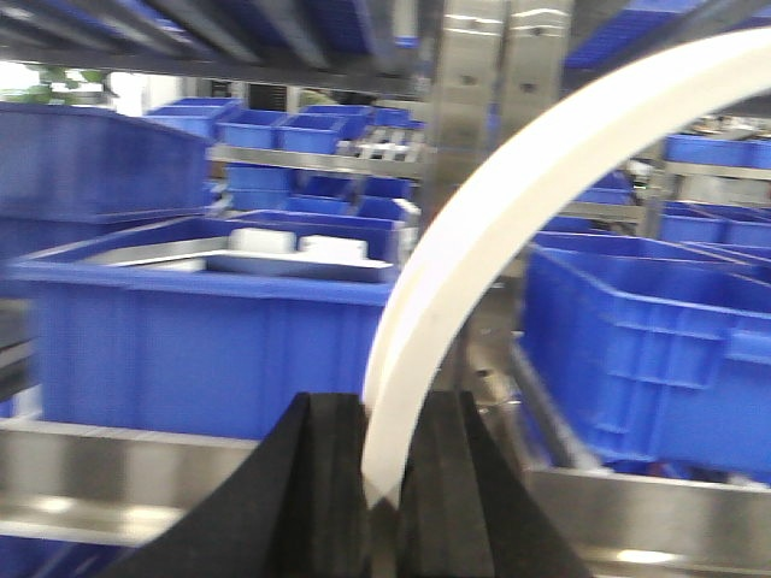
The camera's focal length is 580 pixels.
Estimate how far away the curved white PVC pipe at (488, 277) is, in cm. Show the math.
Physical size ≈ 8.3 cm
Edge pixels: (367, 413), (703, 40)
Size in the image = √((703 − 367)² + (413 − 40)²) = 502 px
Distance = focal length × physical size ÷ size in the image = 580 × 8.3 ÷ 502 = 9.6 cm
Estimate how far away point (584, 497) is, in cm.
54.2
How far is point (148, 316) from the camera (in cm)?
49.4
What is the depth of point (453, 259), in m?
0.093
